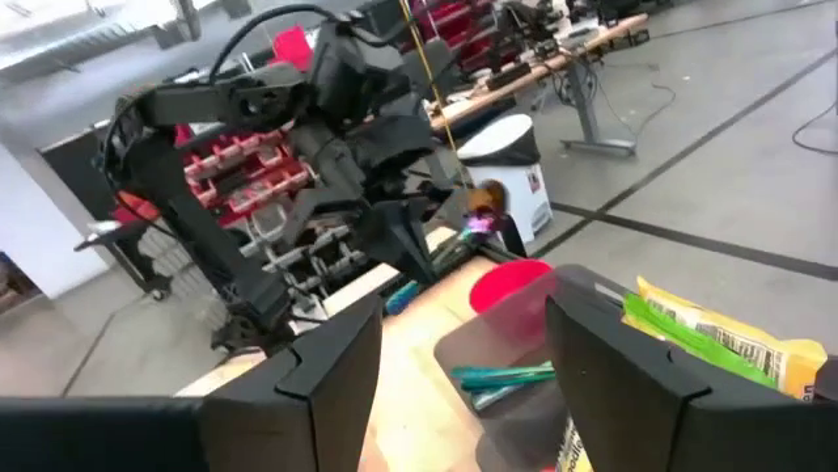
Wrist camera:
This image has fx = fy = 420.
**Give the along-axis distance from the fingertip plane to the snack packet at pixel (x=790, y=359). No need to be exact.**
Approx. 11 cm

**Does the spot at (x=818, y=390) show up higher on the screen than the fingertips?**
No

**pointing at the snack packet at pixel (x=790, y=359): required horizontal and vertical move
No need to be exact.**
Right 20 cm / down 10 cm

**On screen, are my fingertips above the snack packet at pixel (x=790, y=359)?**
Yes

